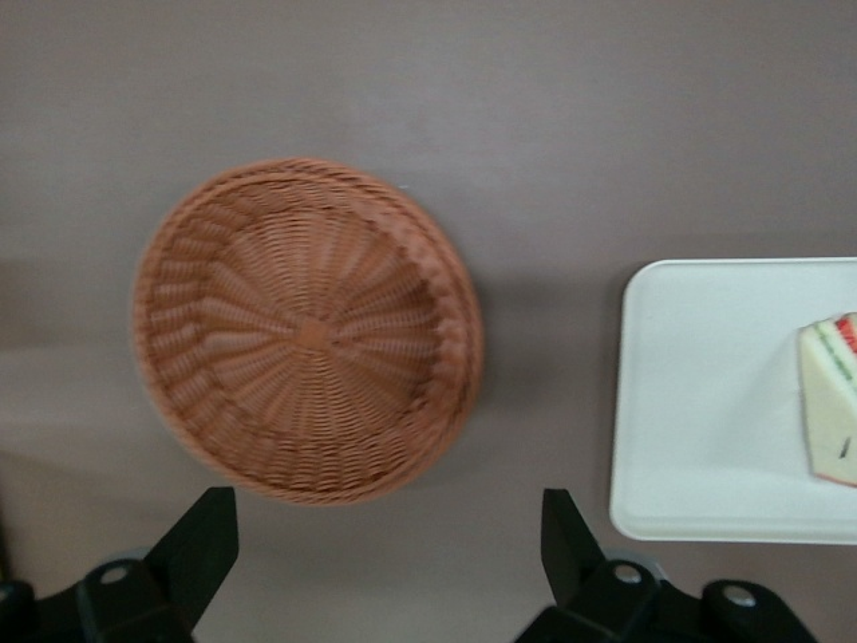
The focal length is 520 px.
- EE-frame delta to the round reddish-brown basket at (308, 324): left by 96 millimeters / up by 5 millimeters / forward by 306 millimeters
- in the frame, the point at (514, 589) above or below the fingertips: below
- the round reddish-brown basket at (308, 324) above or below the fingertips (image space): above
